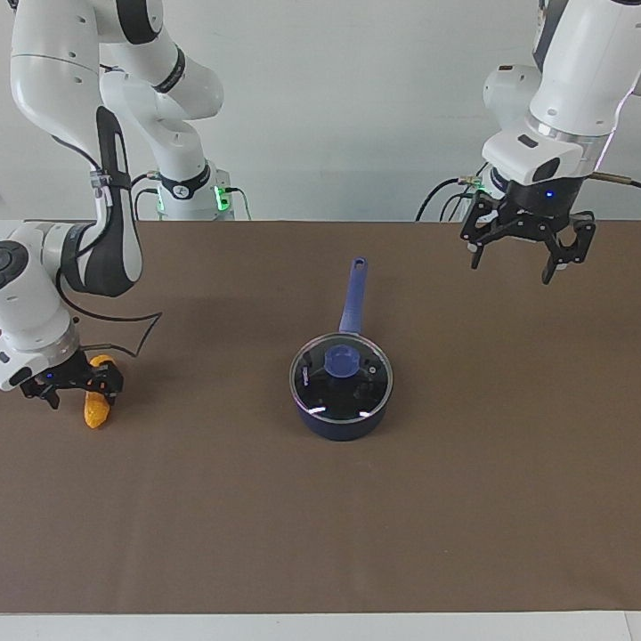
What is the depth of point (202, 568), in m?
0.808
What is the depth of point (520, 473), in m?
0.901
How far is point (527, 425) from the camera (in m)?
0.949
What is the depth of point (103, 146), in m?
0.738
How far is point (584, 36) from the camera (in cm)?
47.6
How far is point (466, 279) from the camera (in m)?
1.146
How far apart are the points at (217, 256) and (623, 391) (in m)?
0.842
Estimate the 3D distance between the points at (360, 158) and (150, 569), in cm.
147.3
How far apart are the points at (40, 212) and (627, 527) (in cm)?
209.2
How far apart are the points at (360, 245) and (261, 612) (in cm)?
73.8
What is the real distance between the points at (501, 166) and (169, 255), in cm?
82.6
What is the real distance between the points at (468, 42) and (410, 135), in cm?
34.2
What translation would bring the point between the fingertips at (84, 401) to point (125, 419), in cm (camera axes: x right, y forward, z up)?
6.6, 1.1, -3.3
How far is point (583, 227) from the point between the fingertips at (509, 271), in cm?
11.0
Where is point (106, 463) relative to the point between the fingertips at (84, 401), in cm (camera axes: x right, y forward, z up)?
5.3, -3.6, -9.6
